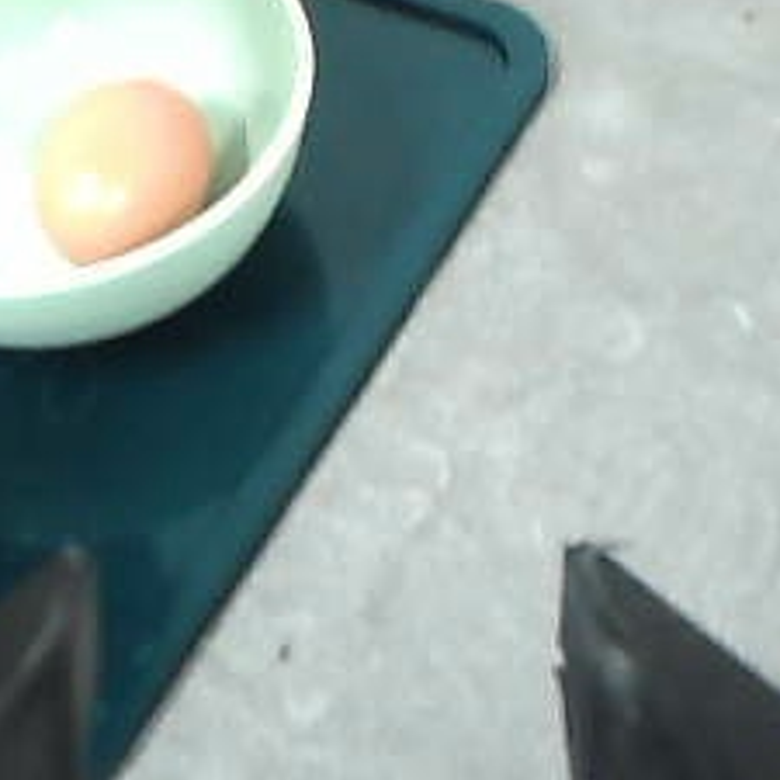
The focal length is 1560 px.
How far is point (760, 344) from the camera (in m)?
0.392
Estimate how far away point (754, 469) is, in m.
0.370
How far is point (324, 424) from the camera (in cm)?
37.6
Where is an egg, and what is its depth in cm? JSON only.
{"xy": [126, 157], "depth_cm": 39.0}
